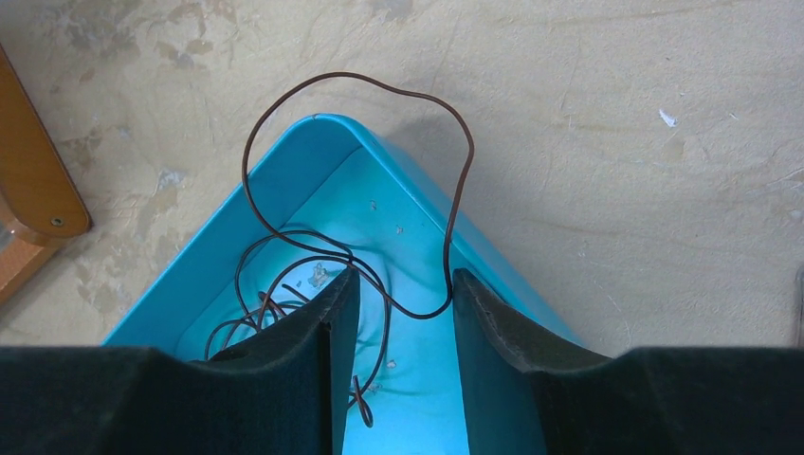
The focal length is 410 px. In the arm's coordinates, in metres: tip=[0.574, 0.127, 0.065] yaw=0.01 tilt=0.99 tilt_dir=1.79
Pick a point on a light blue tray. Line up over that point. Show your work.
Light blue tray: pixel (338, 184)
Going straight down, the gripper lands at: (435, 272)
Gap right in the image ≈ -0.048 m
Gap up in the image ≈ 0.043 m
Image right, in the arm's axes = (cos(yaw), sin(yaw)) = (cos(0.01), sin(0.01)) = (1.000, 0.010)
Image up, in the arm's axes = (-sin(yaw), cos(yaw)) = (-0.010, 1.000)
Move = gap right × image right + gap up × image up = -0.048 × (1.000, 0.010) + 0.043 × (-0.010, 1.000) = (-0.048, 0.043) m
New position = tip + move = (0.574, 0.127) + (-0.048, 0.043) = (0.526, 0.170) m
Length of the move = √((-0.048)² + 0.043²) = 0.064 m
Lined up to begin with (within 0.02 m)? 0.064 ≥ 0.02, so no
